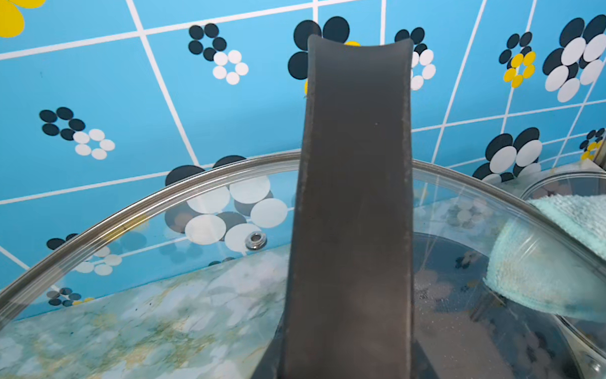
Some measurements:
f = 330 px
Along the optical axis, the spot at (x=461, y=30) is offset behind the tall black handle at pixel (x=353, y=221) by 32.2 cm.
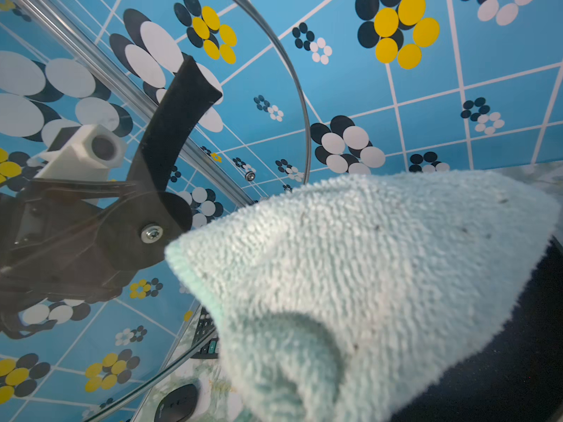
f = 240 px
Along the optical axis, the spot at (x=164, y=309) is offset behind the pale mint-green cloth at pixel (x=382, y=274) by 65.7 cm.
